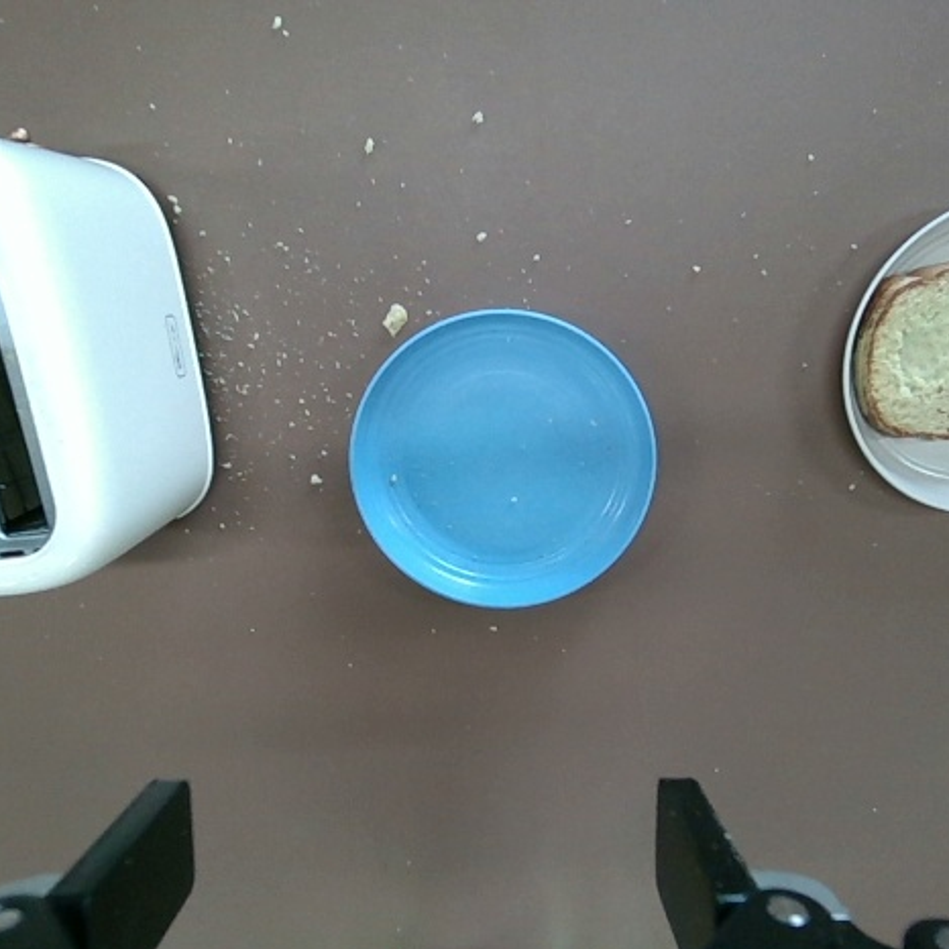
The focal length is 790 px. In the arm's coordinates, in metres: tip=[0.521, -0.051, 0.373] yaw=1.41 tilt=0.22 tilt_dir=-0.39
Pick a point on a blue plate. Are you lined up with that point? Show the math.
Blue plate: at (504, 438)
Where the gripper would land: (488, 422)
Offset right in the picture ≈ 0.010 m
Offset up in the picture ≈ -0.012 m
Picture right, in the arm's axes = (cos(yaw), sin(yaw)) = (cos(1.41), sin(1.41)) = (0.160, 0.987)
Picture up, in the arm's axes = (-sin(yaw), cos(yaw)) = (-0.987, 0.160)
Move = offset right * picture right + offset up * picture up = 0.010 * (0.160, 0.987) + (-0.012) * (-0.987, 0.160) = (0.013, 0.008) m
Goal = tip + move = (0.521, -0.051) + (0.013, 0.008) = (0.534, -0.043) m
Distance to move = sqrt(0.013^2 + 0.008^2) = 0.015 m
Lined up (within 0.02 m)? 0.015 < 0.02, so yes
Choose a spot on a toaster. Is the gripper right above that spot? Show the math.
Toaster: at (25, 259)
Where the gripper would land: (488, 422)
Offset right in the picture ≈ -0.203 m
Offset up in the picture ≈ 0.109 m
Picture right, in the arm's axes = (cos(yaw), sin(yaw)) = (cos(1.41), sin(1.41)) = (0.160, 0.987)
Picture up, in the arm's axes = (-sin(yaw), cos(yaw)) = (-0.987, 0.160)
Move = offset right * picture right + offset up * picture up = -0.203 * (0.160, 0.987) + 0.109 * (-0.987, 0.160) = (-0.140, -0.183) m
Goal = tip + move = (0.521, -0.051) + (-0.140, -0.183) = (0.381, -0.234) m
Distance to move = sqrt((-0.140)^2 + (-0.183)^2) = 0.230 m
Lined up (within 0.02 m)? 0.230 >= 0.02, so no
